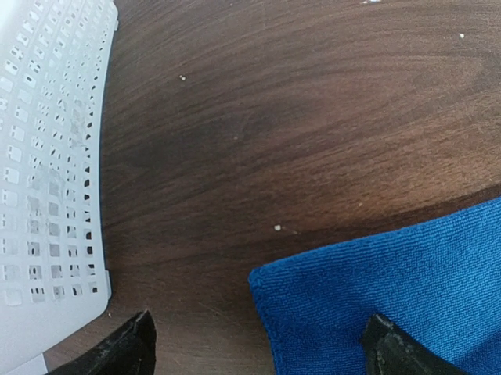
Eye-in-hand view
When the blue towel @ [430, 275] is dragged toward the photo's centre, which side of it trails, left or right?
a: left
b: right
b
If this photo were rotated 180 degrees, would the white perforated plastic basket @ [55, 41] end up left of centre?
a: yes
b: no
b
